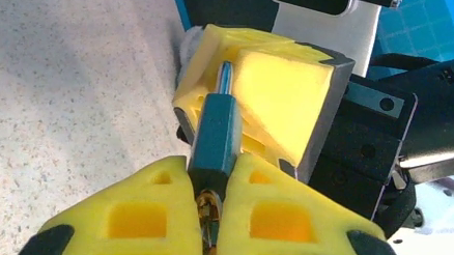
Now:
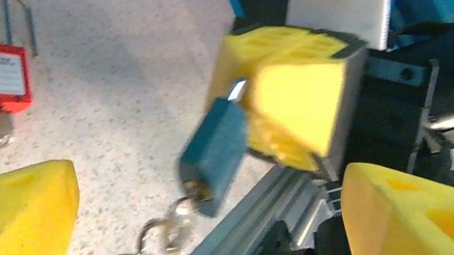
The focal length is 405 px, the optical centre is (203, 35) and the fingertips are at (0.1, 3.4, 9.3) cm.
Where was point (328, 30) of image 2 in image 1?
[313, 44]
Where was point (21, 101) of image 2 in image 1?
out of view
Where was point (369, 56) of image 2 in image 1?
[350, 80]
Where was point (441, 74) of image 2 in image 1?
[417, 109]
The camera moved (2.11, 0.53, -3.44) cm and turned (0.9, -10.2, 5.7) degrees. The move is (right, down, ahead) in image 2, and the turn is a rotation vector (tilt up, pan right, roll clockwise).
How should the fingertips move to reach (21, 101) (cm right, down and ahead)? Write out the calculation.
Same point in image 1: out of view, so can't triangulate
Depth by eye ≈ 27.7 cm
Right of the camera = (x - centre x) · depth / focal length = (21 - 203) · 27.7 / 405 = -12.4 cm
Down from the camera = (y - centre y) · depth / focal length = (101 - 35) · 27.7 / 405 = 4.5 cm
Offset = (right, down, depth) - fingertips = (-12.4, 4.5, 27.7) - (0.1, 3.4, 9.3) = (-12.5, 1.1, 18.4) cm
Between the fingers? no
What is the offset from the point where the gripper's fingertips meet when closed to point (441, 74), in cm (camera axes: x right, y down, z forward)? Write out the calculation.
Same point in image 1: (417, 109)
Lens distortion: small
Without the rotation = (417, 109) rotated by (-0.9, 10.2, -5.7) degrees = (529, 97)
Parallax in x = 529 - 441 = 88 px
Pixels from centre = 529 - 203 = 326 px
Depth = (focal length · move right - pixels from centre · move ahead) / parallax = (405 · 2.11 - 326 · (-3.44)) / 88 = (854.55 - (-1121.44)) / 88 = 1975.99 / 88 = 22.5 cm
Right of the camera ≈ 13.4 cm
Down from the camera ≈ 2.2 cm
Offset = (right, down, depth) - fingertips = (13.4, 2.2, 22.5) - (0.1, 3.4, 9.3) = (13.3, -1.2, 13.2) cm
Between the fingers? no
